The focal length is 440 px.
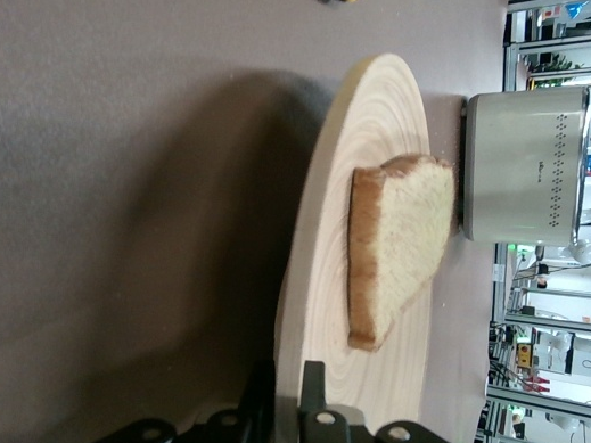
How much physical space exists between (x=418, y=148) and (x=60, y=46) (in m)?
0.244

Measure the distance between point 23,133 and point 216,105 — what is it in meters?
0.082

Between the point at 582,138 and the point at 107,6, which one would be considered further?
the point at 582,138

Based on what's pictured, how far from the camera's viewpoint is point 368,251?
8.91 inches

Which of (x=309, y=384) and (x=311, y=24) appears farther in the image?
(x=311, y=24)

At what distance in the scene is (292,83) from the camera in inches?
9.53

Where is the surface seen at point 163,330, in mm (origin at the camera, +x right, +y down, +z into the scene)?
(-50, 41, 167)

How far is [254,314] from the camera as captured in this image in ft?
0.711

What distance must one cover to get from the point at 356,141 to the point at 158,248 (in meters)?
0.110

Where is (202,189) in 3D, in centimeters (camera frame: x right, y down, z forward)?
(-3.8, -1.3, 18.3)

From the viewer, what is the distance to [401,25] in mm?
409

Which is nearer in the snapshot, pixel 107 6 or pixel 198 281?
pixel 107 6

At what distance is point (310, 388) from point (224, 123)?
11.6cm

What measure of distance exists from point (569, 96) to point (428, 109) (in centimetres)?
28.1

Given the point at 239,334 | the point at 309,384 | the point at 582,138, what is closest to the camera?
the point at 309,384

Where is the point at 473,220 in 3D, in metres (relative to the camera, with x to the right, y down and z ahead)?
(0.296, -0.002, 0.722)

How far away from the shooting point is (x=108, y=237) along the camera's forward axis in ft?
0.479

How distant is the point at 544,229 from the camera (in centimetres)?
66.5

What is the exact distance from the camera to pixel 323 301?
20.7cm

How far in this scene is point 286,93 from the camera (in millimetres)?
237

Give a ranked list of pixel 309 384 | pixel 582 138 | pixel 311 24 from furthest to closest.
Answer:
pixel 582 138, pixel 311 24, pixel 309 384

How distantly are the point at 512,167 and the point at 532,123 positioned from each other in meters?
0.070

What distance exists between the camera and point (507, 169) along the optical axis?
2.222 feet
